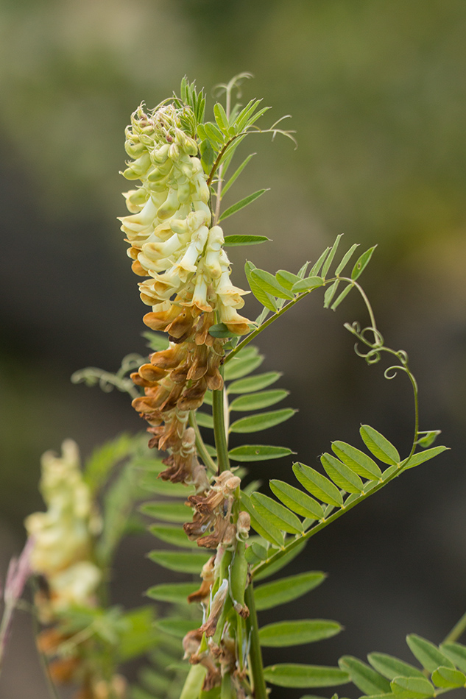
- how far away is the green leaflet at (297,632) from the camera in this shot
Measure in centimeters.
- Approx. 23.4 centimeters
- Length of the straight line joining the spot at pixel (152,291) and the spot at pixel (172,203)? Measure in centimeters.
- Approx. 2.0 centimeters
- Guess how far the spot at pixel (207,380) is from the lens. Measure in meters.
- Approx. 0.190 meters
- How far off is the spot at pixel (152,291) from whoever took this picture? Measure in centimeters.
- Approx. 19.0 centimeters
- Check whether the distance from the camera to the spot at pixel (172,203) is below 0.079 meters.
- No
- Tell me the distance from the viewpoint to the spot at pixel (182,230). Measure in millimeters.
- Approx. 188 millimeters
